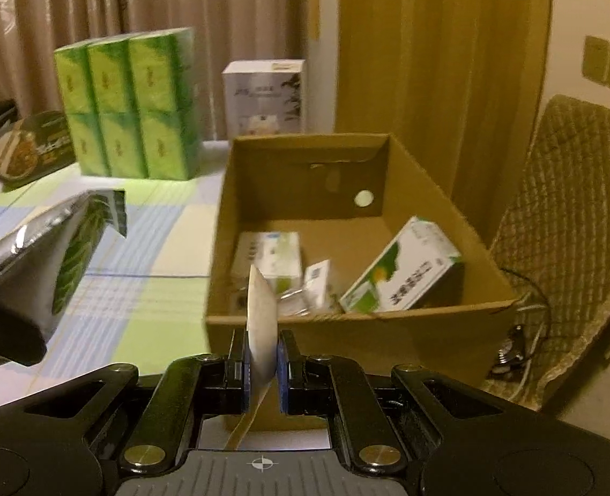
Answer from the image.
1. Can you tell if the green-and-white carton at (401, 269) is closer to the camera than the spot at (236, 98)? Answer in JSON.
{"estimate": true}
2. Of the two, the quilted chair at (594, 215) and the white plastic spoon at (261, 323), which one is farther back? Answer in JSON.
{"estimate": "quilted chair"}
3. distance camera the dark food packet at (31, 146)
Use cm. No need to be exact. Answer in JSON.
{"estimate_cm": 66}
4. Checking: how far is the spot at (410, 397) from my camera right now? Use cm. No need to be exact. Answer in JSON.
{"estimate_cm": 8}
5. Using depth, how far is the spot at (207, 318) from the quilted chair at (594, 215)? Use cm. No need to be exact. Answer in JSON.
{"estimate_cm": 68}
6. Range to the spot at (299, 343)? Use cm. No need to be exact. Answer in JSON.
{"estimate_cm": 24}
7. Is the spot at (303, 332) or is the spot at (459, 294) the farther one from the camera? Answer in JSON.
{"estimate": "spot at (459, 294)"}
